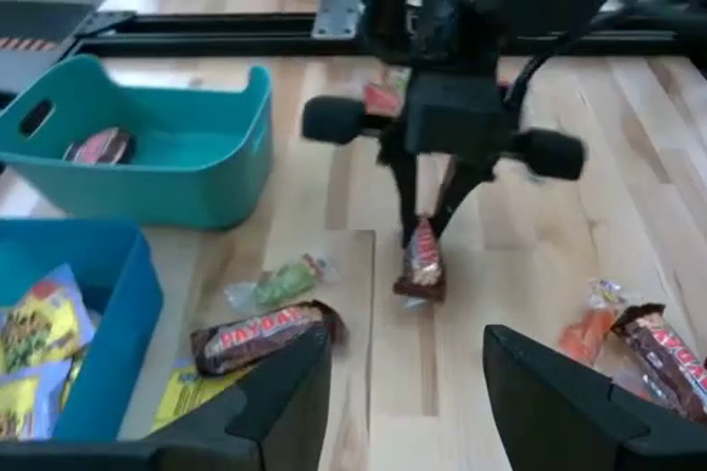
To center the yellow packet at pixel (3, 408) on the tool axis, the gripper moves 23 cm left and 12 cm down.
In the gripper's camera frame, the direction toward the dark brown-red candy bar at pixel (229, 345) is down.
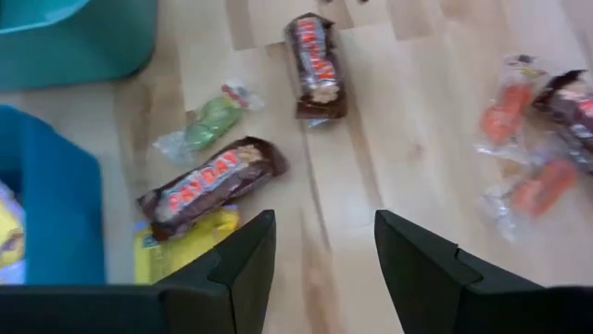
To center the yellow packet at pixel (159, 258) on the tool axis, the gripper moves 10 cm left and 7 cm down.
